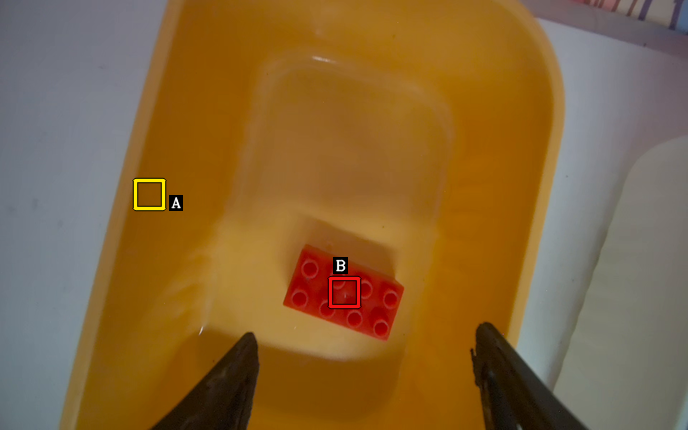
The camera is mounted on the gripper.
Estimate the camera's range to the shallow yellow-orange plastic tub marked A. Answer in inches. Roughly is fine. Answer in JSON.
{"value_in": 4}
